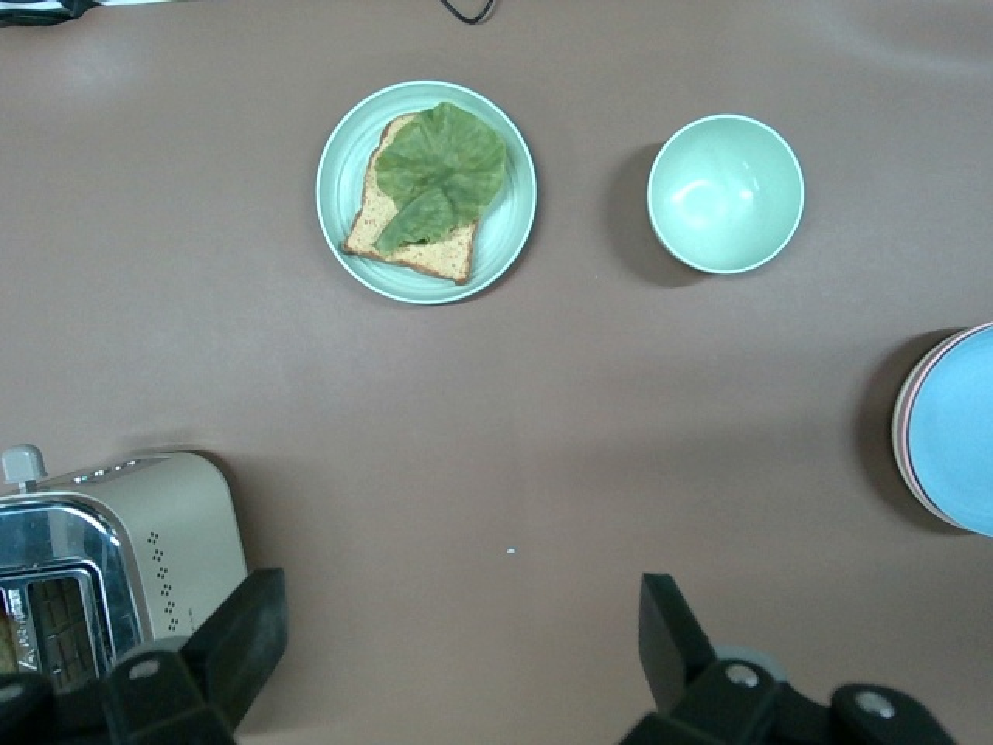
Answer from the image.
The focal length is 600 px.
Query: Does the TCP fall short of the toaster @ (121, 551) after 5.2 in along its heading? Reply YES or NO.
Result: YES
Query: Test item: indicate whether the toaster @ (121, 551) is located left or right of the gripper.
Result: That's left.
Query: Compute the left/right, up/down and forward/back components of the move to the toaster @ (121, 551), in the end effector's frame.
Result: The gripper should go 9.8 in to the left, 3.0 in down and 9.3 in forward.
